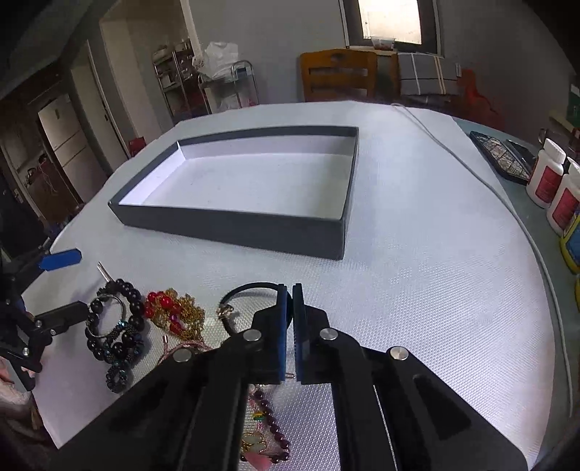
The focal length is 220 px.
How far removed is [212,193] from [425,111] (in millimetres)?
485

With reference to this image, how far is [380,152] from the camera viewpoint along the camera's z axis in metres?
0.264

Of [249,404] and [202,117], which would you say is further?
[202,117]

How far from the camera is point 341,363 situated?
62 millimetres

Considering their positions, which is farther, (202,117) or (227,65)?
(227,65)

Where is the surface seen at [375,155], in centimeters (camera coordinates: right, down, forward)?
(11.4, -10.6, 26.0)

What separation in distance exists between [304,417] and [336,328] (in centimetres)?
6.0

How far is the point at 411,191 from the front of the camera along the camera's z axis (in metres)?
0.204

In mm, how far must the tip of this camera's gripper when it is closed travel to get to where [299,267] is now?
40

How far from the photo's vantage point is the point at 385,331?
0.121 m

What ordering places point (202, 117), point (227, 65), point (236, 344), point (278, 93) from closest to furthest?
1. point (236, 344)
2. point (202, 117)
3. point (227, 65)
4. point (278, 93)

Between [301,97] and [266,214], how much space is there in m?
1.264

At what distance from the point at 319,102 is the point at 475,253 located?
1.594 ft

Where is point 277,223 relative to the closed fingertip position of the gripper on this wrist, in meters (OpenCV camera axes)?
(-0.008, -0.046, 0.022)

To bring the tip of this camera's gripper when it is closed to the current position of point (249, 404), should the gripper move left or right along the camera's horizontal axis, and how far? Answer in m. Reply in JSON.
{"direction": "left", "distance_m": 0.023}

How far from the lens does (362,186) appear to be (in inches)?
8.67

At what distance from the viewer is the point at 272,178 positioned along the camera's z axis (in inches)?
9.90

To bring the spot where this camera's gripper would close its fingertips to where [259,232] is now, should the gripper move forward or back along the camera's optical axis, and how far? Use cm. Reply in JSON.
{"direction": "forward", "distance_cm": 3.6}

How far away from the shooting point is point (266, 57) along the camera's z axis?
0.948m

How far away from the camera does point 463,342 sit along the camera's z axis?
0.100 metres

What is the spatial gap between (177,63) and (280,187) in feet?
8.235

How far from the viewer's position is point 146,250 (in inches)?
8.22

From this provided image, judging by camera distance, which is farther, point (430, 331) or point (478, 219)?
point (478, 219)

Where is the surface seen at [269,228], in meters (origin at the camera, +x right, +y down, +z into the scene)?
(-0.012, -0.007, 0.157)

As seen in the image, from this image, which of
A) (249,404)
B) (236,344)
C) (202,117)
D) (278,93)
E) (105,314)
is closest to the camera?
(236,344)

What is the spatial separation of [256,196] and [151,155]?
391mm

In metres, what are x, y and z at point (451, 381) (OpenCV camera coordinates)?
(0.100, 0.088, 0.086)
